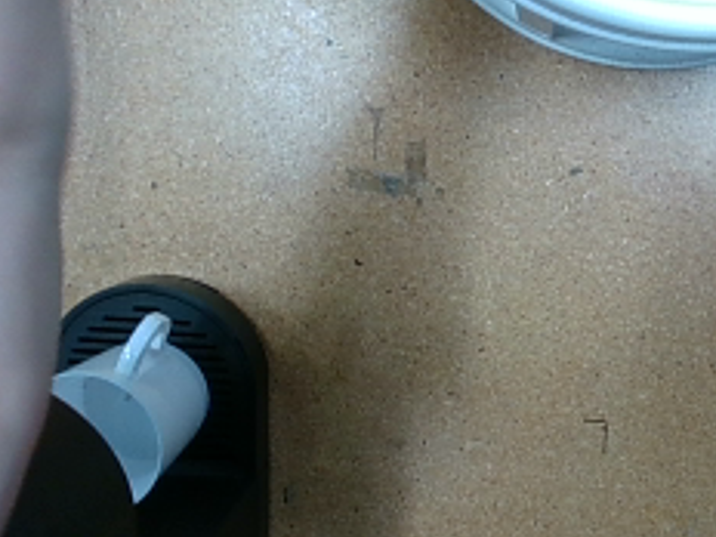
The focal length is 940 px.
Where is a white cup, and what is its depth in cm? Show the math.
Location: (143, 396)
Opposite edges: (108, 352), (181, 451)
Apparent size = sqrt((181 - 108)**2 + (451 - 352)**2) = 123 px
Actual size ~ 6.4 cm
Distance from the camera = focal length * actual size / apparent size = 940 * 6.4 / 123 = 48.9 cm
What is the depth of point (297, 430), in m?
0.562
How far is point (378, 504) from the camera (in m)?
0.572
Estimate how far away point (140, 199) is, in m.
0.533
